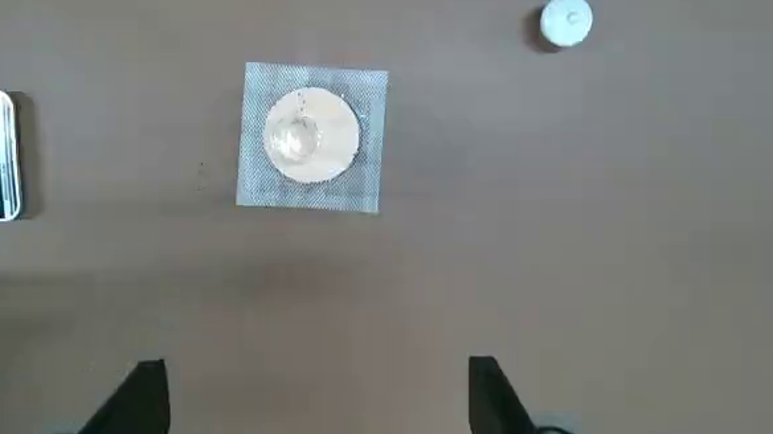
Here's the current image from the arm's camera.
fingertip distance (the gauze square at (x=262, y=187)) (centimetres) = 31
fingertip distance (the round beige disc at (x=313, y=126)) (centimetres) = 31
